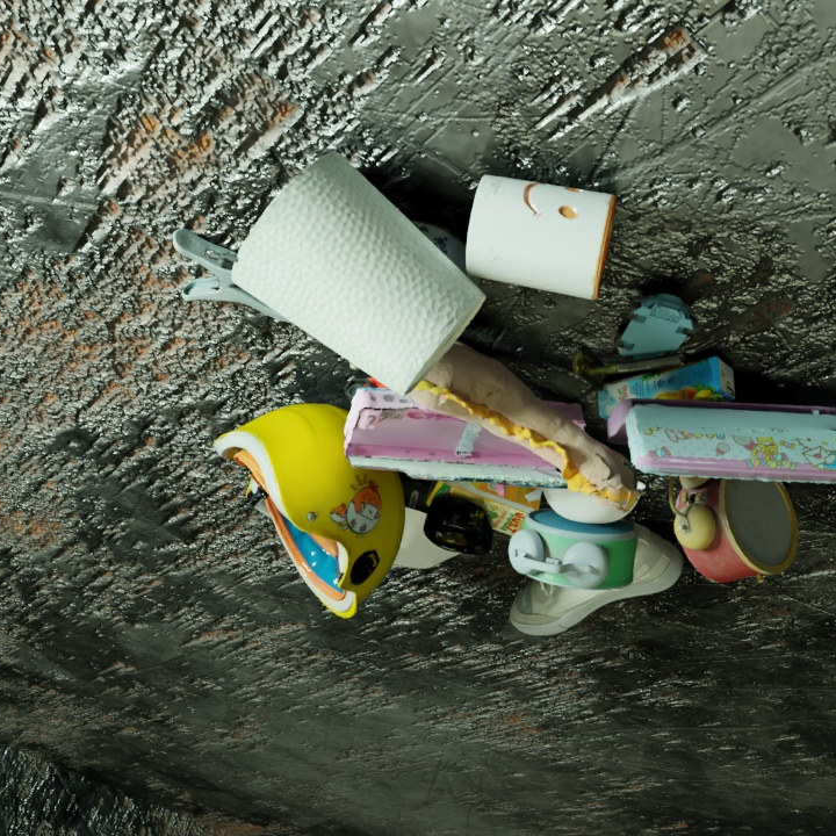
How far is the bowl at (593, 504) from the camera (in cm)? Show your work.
Edges: (542, 491), (631, 511)
Physical size ≈ 9.4 cm
Size in pixels = √((631 − 542)² + (511 − 491)²) = 91 px
Focal length ≈ 1070 px
Distance = focal length × physical size / size in pixels = 1070 × 9.4 / 91 = 110.5 cm
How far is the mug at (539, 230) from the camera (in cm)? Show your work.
Edges: (469, 221), (607, 249)
Physical size ≈ 11.1 cm
Size in pixels = √((607 − 469)² + (249 − 221)²) = 141 px
Distance = focal length × physical size / size in pixels = 1070 × 11.1 / 141 = 84.2 cm
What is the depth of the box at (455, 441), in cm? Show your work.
Edges: (344, 433), (560, 474)
Physical size ≈ 21.2 cm
Size in pixels = √((560 − 344)² + (474 − 433)²) = 220 px
Distance = focal length × physical size / size in pixels = 1070 × 21.2 / 220 = 103.1 cm
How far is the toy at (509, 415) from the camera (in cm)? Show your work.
Edges: (423, 376), (637, 491)
Physical size ≈ 21.7 cm
Size in pixels = √((637 − 423)² + (491 − 376)²) = 243 px
Distance = focal length × physical size / size in pixels = 1070 × 21.7 / 243 = 95.6 cm
